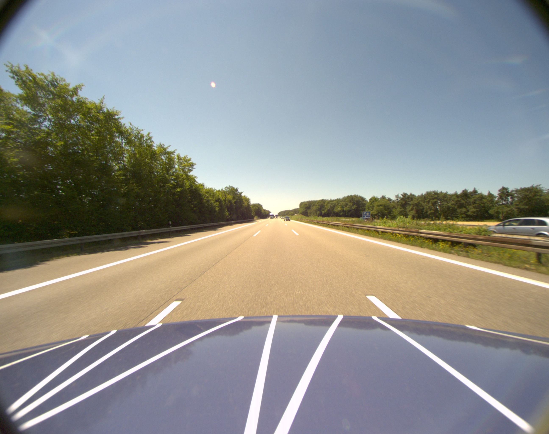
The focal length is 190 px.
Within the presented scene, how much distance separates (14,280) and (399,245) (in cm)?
1457

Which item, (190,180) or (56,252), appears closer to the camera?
(56,252)

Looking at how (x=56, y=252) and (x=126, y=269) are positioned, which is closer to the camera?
(x=126, y=269)

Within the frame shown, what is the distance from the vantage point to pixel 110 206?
13.3 m

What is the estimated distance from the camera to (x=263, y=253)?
28.3ft

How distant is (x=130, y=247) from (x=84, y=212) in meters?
2.89

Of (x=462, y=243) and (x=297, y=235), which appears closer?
(x=462, y=243)

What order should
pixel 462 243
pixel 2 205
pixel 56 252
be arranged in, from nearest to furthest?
1. pixel 462 243
2. pixel 2 205
3. pixel 56 252

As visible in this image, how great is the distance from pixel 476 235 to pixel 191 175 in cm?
2848

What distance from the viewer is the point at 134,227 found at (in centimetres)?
1522

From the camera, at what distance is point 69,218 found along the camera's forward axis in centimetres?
1116

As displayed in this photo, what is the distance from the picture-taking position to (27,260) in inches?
341

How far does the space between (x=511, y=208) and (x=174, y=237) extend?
401 feet

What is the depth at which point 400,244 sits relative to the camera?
1004 cm

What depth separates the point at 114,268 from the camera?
6871mm

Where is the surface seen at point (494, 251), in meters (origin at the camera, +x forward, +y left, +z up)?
(6.02, -6.85, -1.00)

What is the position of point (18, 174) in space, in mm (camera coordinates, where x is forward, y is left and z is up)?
(8820, 11763, 2022)

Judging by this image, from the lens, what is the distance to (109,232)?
13.2 m

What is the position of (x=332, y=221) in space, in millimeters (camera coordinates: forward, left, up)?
(23879, -7067, -349)

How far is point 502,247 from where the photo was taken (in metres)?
5.88

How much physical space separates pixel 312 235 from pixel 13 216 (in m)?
16.3

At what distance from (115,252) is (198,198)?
18.0 meters

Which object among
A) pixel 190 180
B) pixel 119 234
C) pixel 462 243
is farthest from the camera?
pixel 190 180
